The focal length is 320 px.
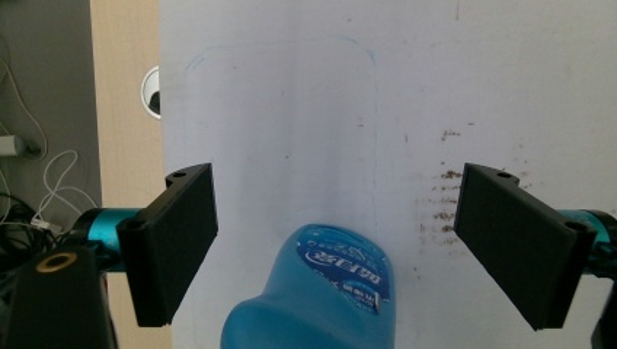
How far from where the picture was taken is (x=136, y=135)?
13.17 inches

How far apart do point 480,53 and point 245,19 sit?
7.92 inches

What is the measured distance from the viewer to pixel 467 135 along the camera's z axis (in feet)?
0.839

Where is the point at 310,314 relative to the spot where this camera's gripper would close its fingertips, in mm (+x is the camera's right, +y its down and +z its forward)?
(-9, 56, 28)

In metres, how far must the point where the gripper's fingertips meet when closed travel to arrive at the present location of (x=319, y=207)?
0.172

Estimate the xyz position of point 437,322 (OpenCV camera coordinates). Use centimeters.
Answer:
(11.2, 12.9, 27.4)

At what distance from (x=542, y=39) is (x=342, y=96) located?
15.7 centimetres

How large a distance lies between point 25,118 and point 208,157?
1.261 metres

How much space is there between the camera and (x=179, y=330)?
32.6cm

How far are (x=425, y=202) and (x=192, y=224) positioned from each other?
0.221m

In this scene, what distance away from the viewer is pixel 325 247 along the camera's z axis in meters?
0.226

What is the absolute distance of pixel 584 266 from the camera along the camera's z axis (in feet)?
0.215

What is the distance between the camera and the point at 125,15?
32.4cm

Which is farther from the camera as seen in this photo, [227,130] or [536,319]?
[227,130]

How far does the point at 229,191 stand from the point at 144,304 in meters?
0.230

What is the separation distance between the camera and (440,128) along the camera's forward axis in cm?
25.9

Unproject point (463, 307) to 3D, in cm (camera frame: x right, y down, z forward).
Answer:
(13.2, 11.4, 26.8)

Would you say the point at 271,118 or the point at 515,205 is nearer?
the point at 515,205

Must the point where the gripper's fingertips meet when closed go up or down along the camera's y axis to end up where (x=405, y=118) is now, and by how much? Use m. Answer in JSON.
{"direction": "up", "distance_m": 0.054}

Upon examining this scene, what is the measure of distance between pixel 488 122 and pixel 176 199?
25.2 centimetres

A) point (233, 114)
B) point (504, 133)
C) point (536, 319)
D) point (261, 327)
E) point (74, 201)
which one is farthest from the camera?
point (74, 201)

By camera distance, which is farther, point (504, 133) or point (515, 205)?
point (504, 133)

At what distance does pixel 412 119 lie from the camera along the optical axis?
0.263 m

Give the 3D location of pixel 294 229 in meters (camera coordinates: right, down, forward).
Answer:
(-0.013, 0.050, 0.291)

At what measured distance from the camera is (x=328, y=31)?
26.9cm

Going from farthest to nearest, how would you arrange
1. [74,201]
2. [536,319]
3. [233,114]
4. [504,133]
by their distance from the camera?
1. [74,201]
2. [233,114]
3. [504,133]
4. [536,319]

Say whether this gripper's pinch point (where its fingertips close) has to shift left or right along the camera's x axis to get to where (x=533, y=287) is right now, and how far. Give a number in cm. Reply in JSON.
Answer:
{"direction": "right", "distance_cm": 4.3}
